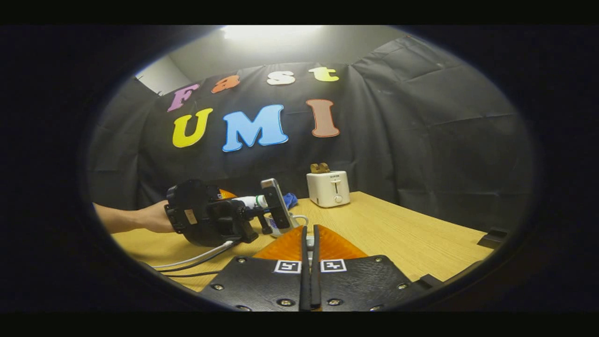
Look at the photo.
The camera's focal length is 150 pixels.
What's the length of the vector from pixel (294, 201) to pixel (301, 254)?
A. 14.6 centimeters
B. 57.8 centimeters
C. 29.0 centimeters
B
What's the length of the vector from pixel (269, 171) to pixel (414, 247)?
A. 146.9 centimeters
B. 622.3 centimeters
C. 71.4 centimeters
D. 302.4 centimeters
C
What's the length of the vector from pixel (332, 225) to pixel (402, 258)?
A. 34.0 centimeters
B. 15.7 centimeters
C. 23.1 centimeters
C
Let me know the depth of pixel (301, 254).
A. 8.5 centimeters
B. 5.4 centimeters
A
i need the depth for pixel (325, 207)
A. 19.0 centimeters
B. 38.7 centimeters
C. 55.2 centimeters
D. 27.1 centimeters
C
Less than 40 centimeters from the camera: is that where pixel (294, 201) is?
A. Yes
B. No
B
